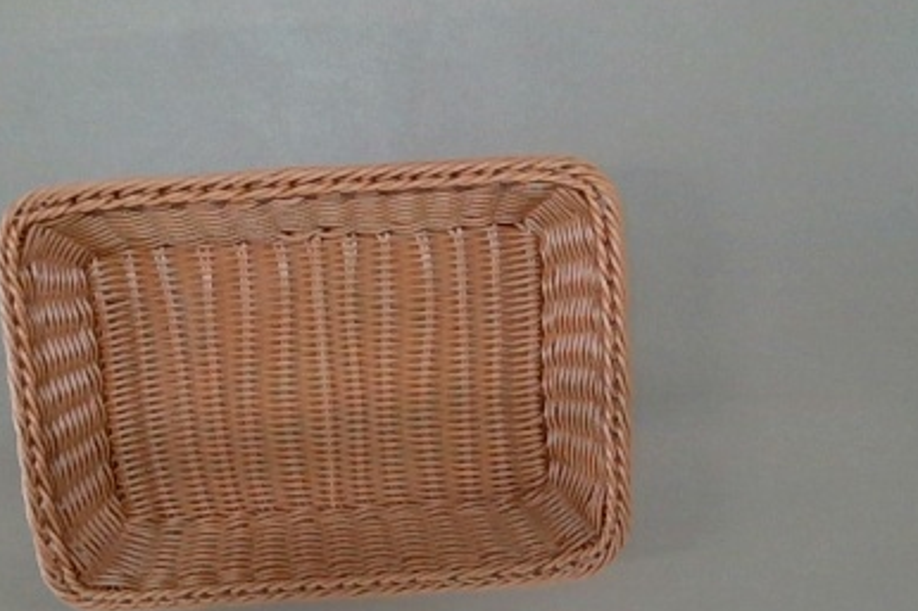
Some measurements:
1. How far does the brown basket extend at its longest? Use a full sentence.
A ruler laid along the brown basket would read about 33.5 cm.
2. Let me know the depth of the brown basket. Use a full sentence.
In camera coordinates, the brown basket has a depth of 57.1 cm.
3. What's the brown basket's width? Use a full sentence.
For the brown basket, the width is 23.9 cm.
